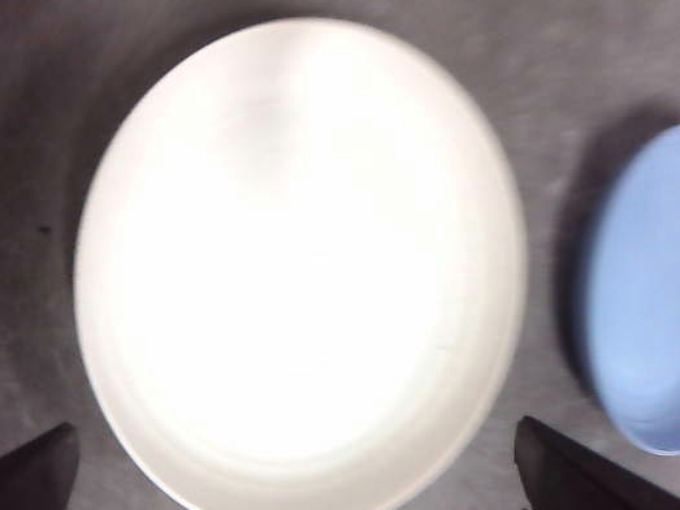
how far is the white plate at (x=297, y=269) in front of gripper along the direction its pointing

138 millimetres

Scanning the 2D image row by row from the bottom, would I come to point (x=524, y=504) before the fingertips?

yes

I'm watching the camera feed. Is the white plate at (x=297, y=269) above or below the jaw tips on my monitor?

above

